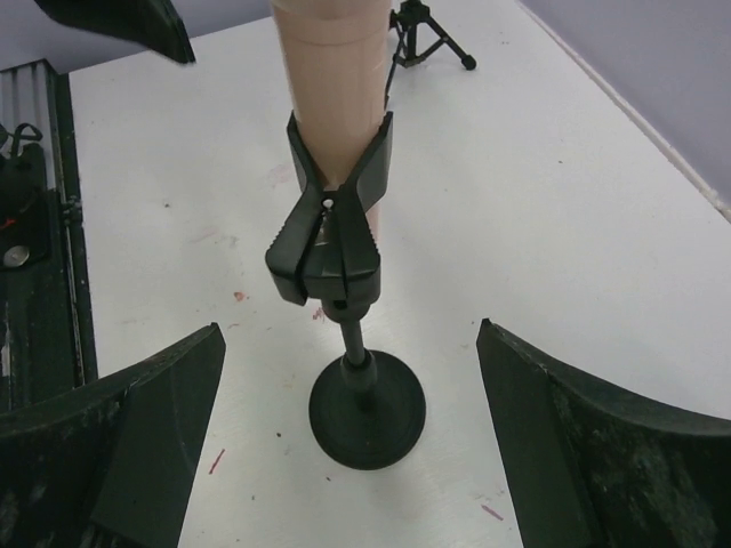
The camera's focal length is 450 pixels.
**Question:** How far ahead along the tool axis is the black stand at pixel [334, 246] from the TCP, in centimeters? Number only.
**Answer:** 2.6

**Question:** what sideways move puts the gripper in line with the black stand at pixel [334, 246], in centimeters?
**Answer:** left by 0.6

